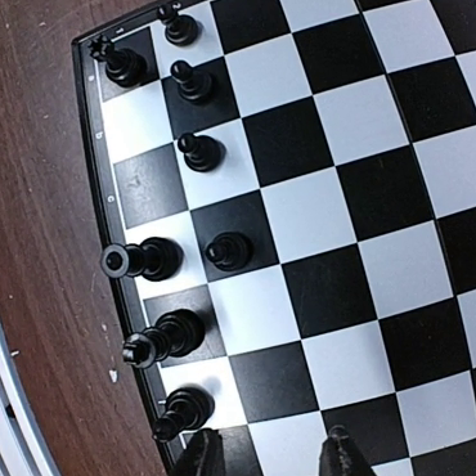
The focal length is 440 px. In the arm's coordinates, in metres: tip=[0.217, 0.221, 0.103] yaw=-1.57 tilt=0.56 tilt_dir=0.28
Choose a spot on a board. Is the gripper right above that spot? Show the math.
Board: at (427, 302)
Going straight down, the gripper lands at: (304, 371)
Error right in the picture: about 0.049 m
Error up in the picture: about 0.027 m
Picture right, in the arm's axes = (cos(yaw), sin(yaw)) = (cos(-1.57), sin(-1.57)) = (0.001, -1.000)
Picture up, in the arm's axes = (-sin(yaw), cos(yaw)) = (1.000, 0.001)
Move = error right * picture right + error up * picture up = 0.049 * (0.001, -1.000) + 0.027 * (1.000, 0.001) = (0.027, -0.049) m
Target = tip + move = (0.217, 0.221) + (0.027, -0.049) = (0.244, 0.172) m
Distance to move = sqrt(0.027^2 + (-0.049)^2) = 0.056 m
Lined up (within 0.02 m)? 0.056 >= 0.02, so no
